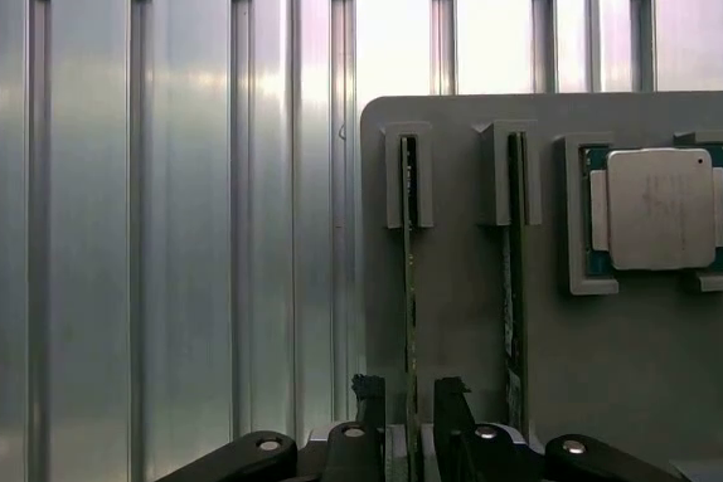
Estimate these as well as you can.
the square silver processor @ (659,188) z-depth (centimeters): 17.4
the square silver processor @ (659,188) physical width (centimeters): 3.9
